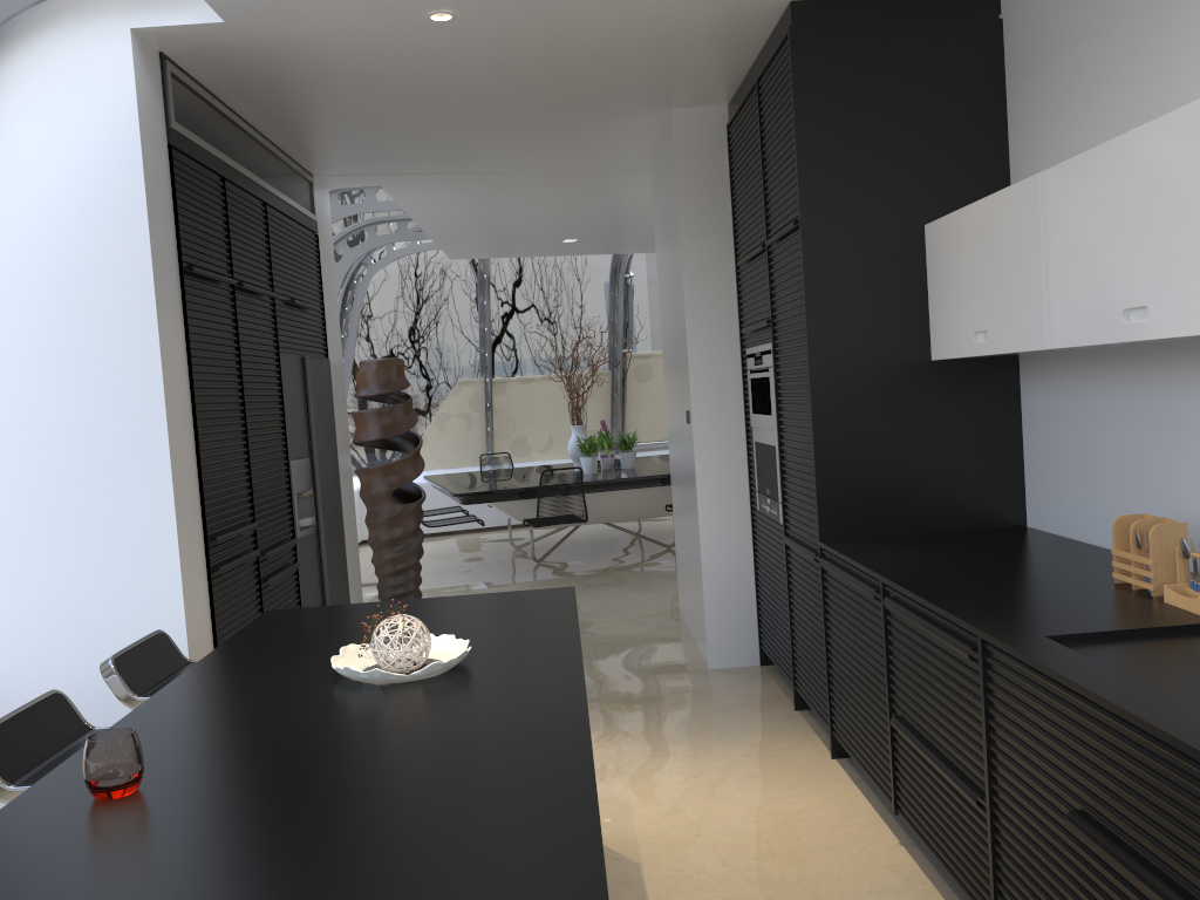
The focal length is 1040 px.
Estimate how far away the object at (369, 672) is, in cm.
250.2
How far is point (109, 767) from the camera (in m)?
1.744
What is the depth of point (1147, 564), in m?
2.746
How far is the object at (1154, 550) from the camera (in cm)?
280.3
